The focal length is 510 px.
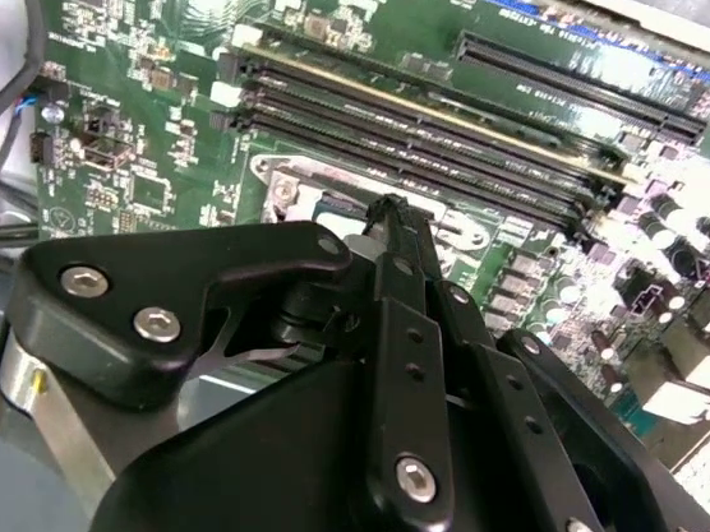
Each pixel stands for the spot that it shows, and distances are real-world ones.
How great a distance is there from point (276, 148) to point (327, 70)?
0.054m

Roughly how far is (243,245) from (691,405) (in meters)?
0.205

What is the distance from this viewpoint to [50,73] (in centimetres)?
19.9

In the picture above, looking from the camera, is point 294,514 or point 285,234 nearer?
point 294,514

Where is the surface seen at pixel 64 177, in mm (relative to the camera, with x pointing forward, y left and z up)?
(224, 129, 39)

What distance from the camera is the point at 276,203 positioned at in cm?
21.4

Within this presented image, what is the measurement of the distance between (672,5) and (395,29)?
0.094 metres

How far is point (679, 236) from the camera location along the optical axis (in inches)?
7.97

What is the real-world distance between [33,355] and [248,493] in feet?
0.125

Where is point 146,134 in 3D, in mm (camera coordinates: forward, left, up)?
(209, 86, 54)

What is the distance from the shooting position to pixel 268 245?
0.105 m

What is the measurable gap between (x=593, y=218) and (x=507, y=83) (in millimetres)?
60

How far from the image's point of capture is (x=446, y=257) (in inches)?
8.51

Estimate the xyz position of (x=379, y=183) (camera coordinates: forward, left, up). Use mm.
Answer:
(204, -10, 33)

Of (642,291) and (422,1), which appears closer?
(422,1)

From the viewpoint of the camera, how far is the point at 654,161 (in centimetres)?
18.9

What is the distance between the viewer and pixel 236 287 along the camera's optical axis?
9.4cm

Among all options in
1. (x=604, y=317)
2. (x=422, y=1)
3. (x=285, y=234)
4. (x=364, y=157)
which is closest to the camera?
(x=285, y=234)

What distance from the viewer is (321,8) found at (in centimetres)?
17.6

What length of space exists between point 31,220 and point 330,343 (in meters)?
0.219

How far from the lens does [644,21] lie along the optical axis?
10.6 cm

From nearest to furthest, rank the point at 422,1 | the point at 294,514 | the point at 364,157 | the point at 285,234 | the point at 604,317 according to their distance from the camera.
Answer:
the point at 294,514
the point at 285,234
the point at 422,1
the point at 364,157
the point at 604,317

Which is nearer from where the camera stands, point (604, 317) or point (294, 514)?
point (294, 514)
